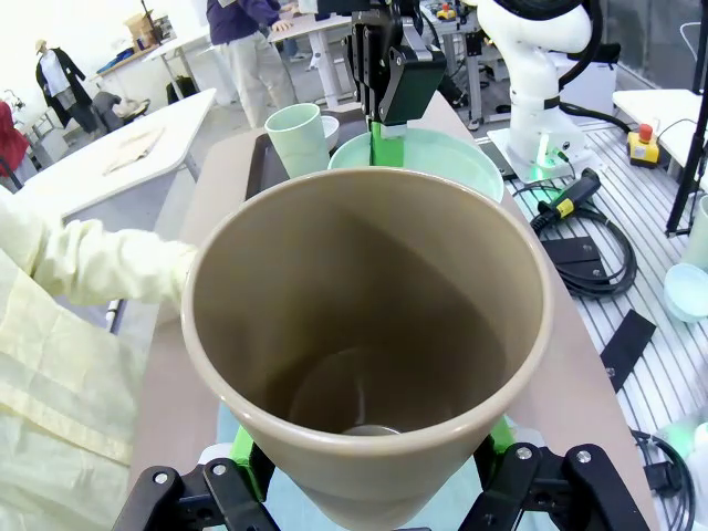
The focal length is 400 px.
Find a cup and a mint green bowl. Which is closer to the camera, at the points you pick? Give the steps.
Cup: at (295, 132), depth ≈ 55.5 cm
Mint green bowl: at (436, 154), depth ≈ 71.4 cm
Comparison: 55.5 < 71.4
Answer: cup
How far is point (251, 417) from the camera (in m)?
0.065
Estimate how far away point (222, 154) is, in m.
0.914
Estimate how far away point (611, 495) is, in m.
0.071
